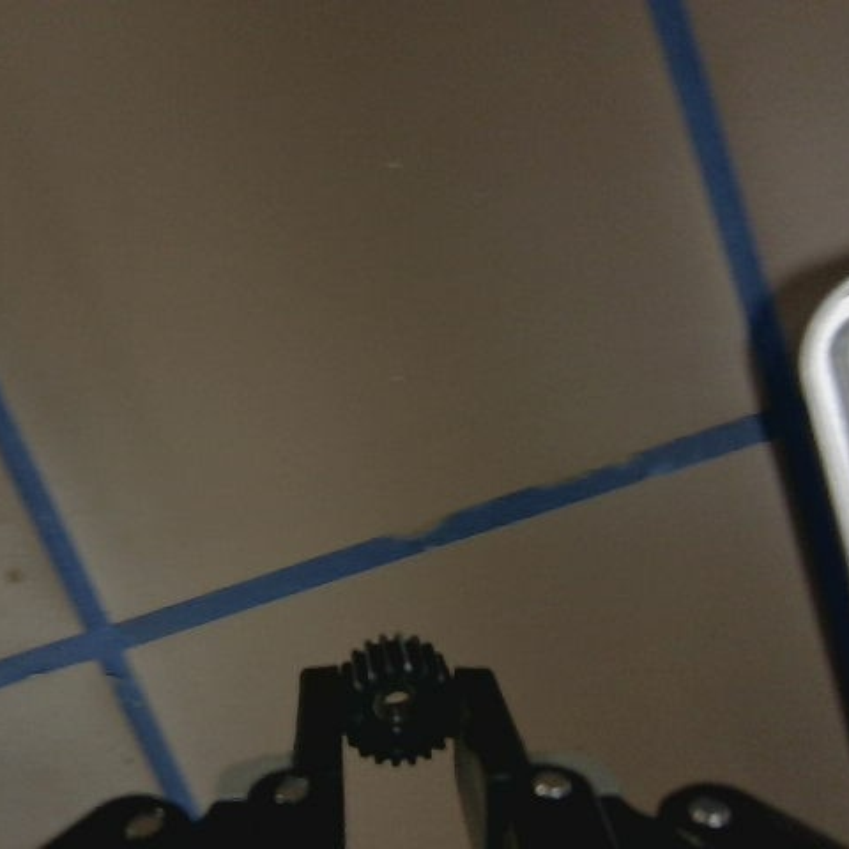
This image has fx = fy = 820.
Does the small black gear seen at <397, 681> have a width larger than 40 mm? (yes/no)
no
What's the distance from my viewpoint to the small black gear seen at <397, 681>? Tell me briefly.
It's about 138 mm away.
